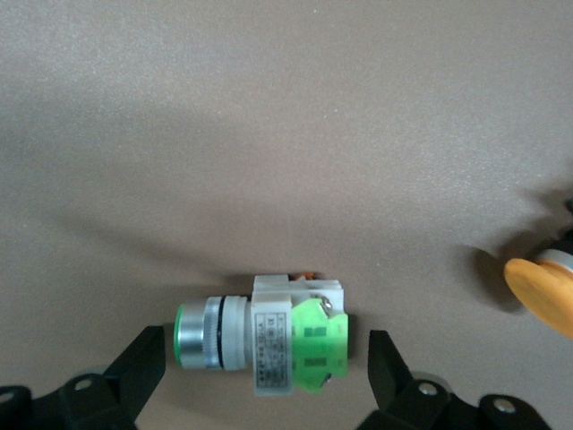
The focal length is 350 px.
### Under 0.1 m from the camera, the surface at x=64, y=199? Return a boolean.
False

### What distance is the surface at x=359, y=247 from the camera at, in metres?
0.145 m.

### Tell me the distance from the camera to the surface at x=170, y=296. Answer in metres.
0.146 m.

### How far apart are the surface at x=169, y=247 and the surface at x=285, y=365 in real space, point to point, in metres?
0.066 m.

